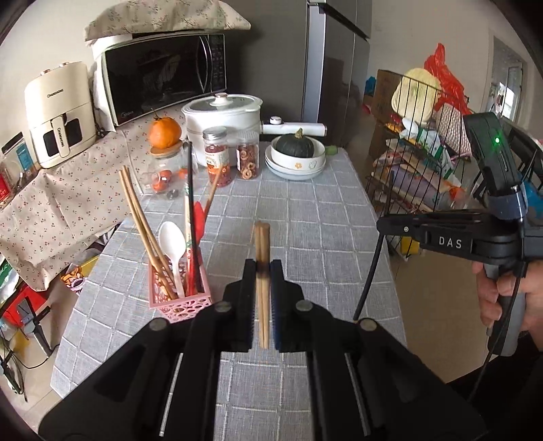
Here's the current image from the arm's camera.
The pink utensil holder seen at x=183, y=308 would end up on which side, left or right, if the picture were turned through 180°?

right

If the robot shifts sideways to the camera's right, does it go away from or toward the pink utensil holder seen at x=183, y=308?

away from

